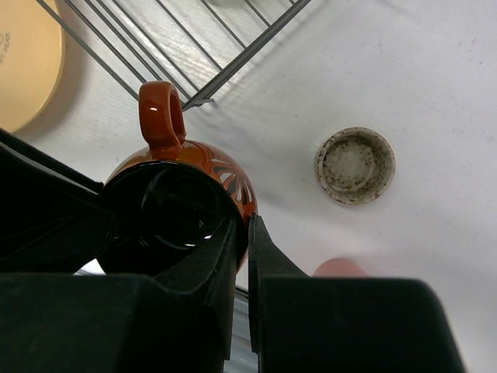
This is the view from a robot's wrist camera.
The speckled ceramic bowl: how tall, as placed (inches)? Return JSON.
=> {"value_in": 1.5}
